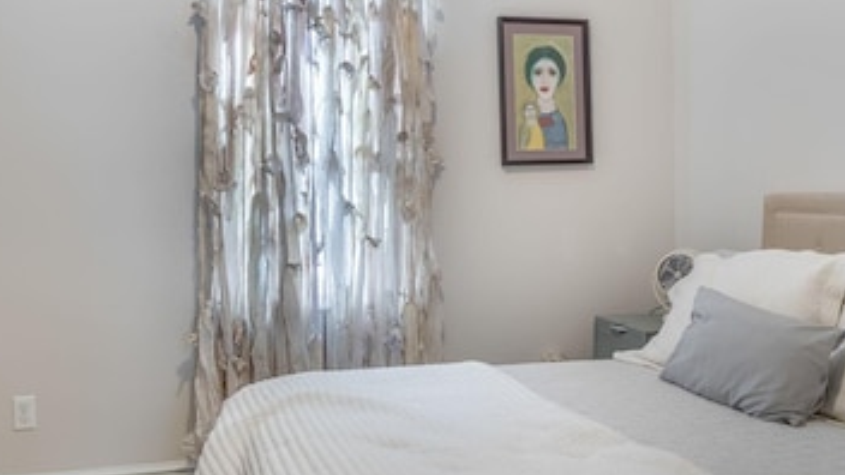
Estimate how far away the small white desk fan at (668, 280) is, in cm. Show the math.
Edge pixels: (694, 252), (660, 306)
True span ≈ 26.5 cm
Span in the image = √((694 - 660)² + (306 - 252)²) = 64 px
Focal length ≈ 770 px
Distance = focal length × true span / span in the image = 770 × 26.5 / 64 = 318.8 cm
